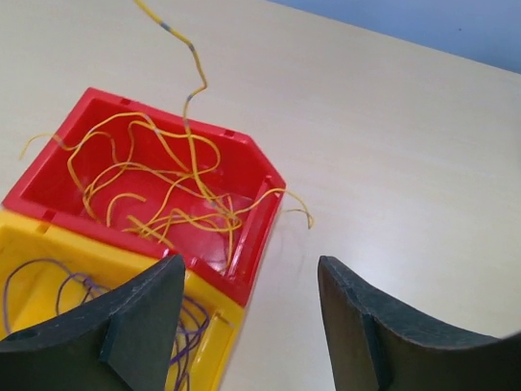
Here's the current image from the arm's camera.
Robot, how far are your fingertips from the yellow bin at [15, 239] in m?
around 0.199 m
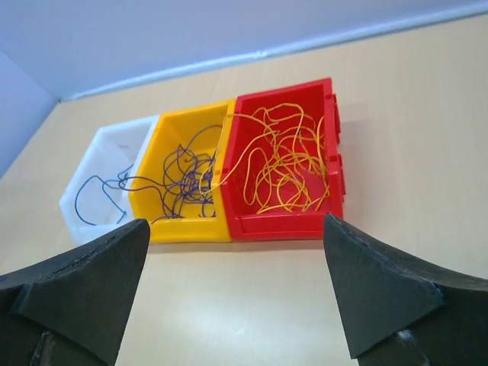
Robot, how far are your fingertips from the white bin at [116, 150] in m?
around 0.404 m
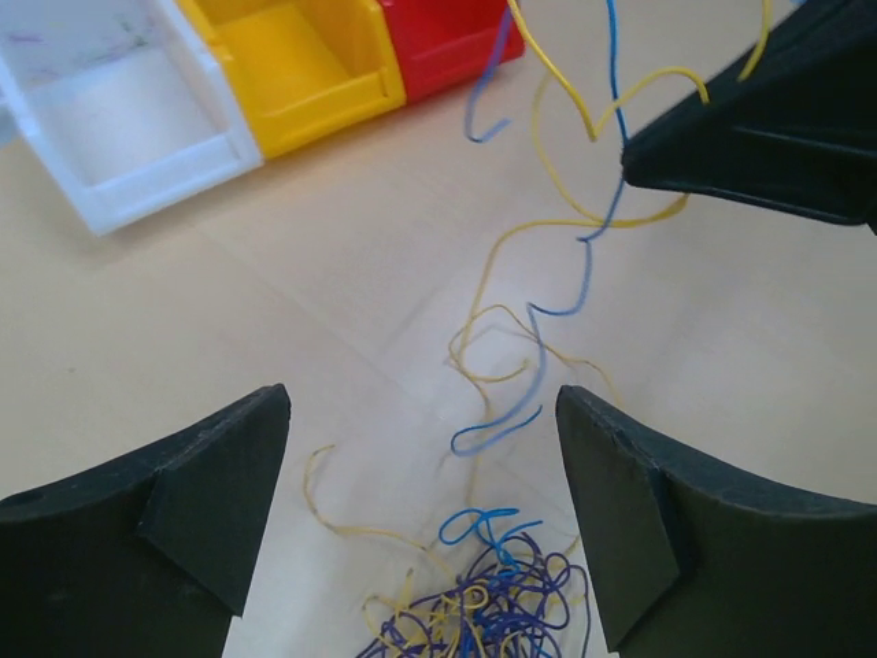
Robot, how far are your fingertips from the white bin at [119, 99] in m?
around 0.410 m
